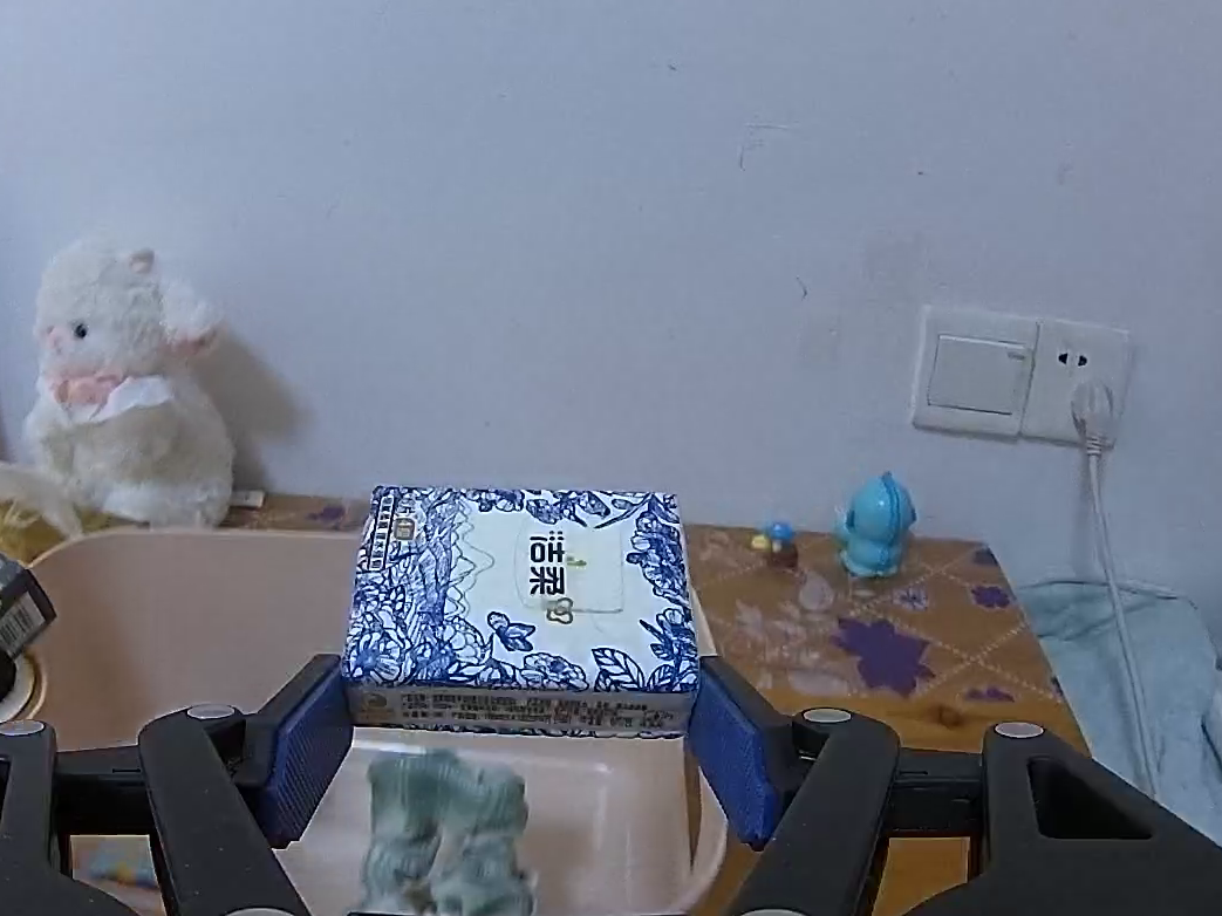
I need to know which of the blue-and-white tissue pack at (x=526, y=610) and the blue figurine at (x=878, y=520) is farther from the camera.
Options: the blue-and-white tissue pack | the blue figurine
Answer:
the blue figurine
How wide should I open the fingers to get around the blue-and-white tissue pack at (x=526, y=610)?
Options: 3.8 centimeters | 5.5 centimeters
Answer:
5.5 centimeters
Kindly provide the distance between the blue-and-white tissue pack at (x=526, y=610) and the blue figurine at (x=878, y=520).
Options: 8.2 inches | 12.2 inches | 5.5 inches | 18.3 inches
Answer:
18.3 inches
